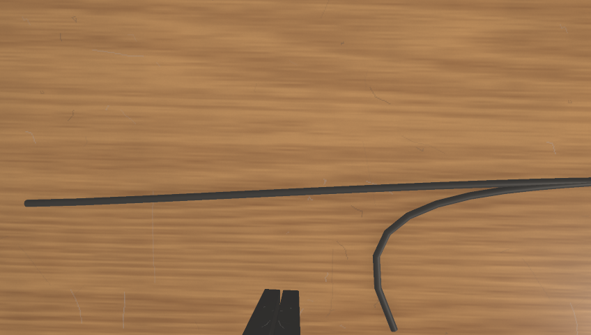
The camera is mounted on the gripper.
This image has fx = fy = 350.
What is the distance between the camera and pixel (403, 225)? (Unit: m) Answer in JSON.
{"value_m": 0.233}
If I'm looking through this camera, how far away is pixel (235, 299)? (Unit: m) Answer in JSON.
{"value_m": 0.240}
Pixel (582, 231): more than 0.4 m from the lens or not? Answer in JSON.
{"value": false}
What's the distance from my viewpoint to pixel (292, 19)? (Unit: m) Answer in JSON.
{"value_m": 0.221}
How far off is pixel (403, 238) from whoever took this picture? (Unit: m) Answer in JSON.
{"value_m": 0.233}
I'm checking: pixel (304, 12) further than 0.1 m from the camera? Answer in JSON.
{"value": true}
